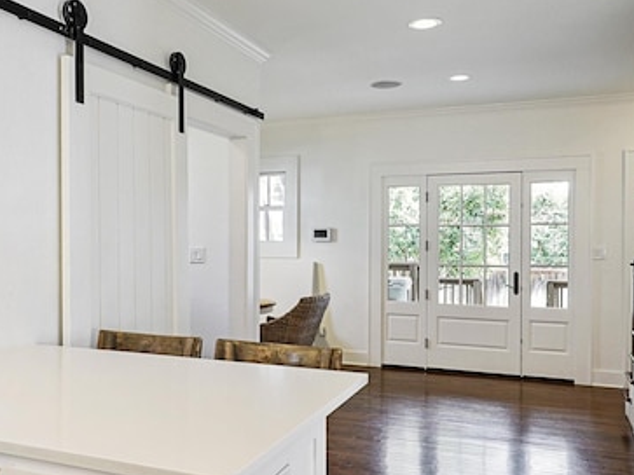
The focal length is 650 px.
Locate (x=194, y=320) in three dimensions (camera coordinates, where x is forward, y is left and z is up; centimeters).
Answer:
(425, 81, -54)

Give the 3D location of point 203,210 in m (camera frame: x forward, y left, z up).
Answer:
(4.37, 0.77, 0.18)

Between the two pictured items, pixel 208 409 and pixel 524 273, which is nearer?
pixel 208 409

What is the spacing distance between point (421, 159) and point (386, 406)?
2.65m

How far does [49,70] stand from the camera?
253 cm

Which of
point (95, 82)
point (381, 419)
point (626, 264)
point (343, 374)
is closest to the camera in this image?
point (343, 374)

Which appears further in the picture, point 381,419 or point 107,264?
point 381,419

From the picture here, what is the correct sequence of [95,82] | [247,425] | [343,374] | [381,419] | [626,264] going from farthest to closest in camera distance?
[626,264], [381,419], [95,82], [343,374], [247,425]

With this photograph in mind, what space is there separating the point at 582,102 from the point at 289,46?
125 inches

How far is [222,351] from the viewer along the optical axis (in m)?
2.37

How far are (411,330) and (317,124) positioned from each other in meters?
2.39

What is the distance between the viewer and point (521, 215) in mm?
6386

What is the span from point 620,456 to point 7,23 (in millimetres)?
3979

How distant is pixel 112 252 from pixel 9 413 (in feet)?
4.64

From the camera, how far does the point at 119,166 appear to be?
291 centimetres

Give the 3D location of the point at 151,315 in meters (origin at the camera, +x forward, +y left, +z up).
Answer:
(3.12, 0.80, -0.37)

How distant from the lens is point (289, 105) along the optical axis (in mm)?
6308

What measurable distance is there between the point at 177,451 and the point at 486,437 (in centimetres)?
351

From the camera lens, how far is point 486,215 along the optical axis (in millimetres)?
6493

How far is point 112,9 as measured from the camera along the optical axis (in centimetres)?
290

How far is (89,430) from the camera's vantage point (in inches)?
54.4

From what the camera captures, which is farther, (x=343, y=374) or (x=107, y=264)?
(x=107, y=264)

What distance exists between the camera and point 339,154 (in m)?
6.98
